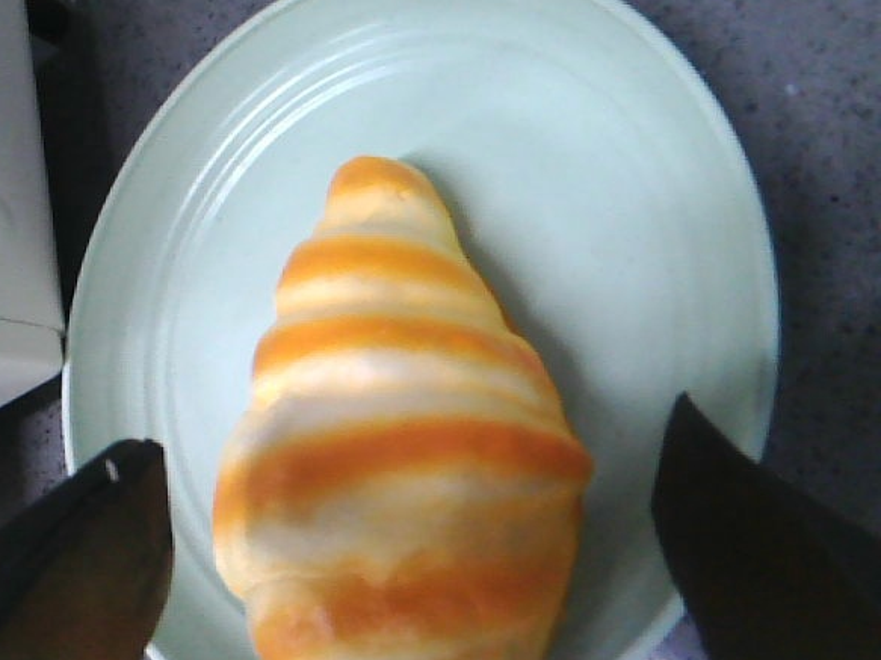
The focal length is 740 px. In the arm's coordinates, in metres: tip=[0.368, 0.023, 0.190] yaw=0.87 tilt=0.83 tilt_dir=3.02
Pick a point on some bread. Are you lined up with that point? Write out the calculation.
Bread: at (405, 471)
Where the gripper would land if lowered straight down: (447, 490)
Gap right in the picture ≈ -0.007 m
Gap up in the picture ≈ 0.003 m
Picture right, in the arm's axes = (cos(yaw), sin(yaw)) = (cos(0.87), sin(0.87)) = (0.645, 0.764)
Picture up, in the arm's axes = (-sin(yaw), cos(yaw)) = (-0.764, 0.645)
Move = gap right × picture right + gap up × picture up = -0.007 × (0.645, 0.764) + 0.003 × (-0.764, 0.645) = (-0.007, -0.003) m
New position = tip + move = (0.368, 0.023) + (-0.007, -0.003) = (0.361, 0.020) m
Length of the move = √((-0.007)² + (-0.003)²) = 0.008 m
Lined up (within 0.02 m)? 0.008 < 0.02, so yes
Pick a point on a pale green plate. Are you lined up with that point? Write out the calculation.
Pale green plate: at (584, 157)
Where the gripper would land if lowered straight down: (447, 490)
Gap right in the picture ≈ 0.015 m
Gap up in the picture ≈ 0.080 m
Picture right, in the arm's axes = (cos(yaw), sin(yaw)) = (cos(0.87), sin(0.87)) = (0.645, 0.764)
Picture up, in the arm's axes = (-sin(yaw), cos(yaw)) = (-0.764, 0.645)
Move = gap right × picture right + gap up × picture up = 0.015 × (0.645, 0.764) + 0.080 × (-0.764, 0.645) = (-0.051, 0.063) m
New position = tip + move = (0.368, 0.023) + (-0.051, 0.063) = (0.317, 0.086) m
Length of the move = √((-0.051)² + 0.063²) = 0.081 m
Lined up (within 0.02 m)? 0.081 ≥ 0.02, so no
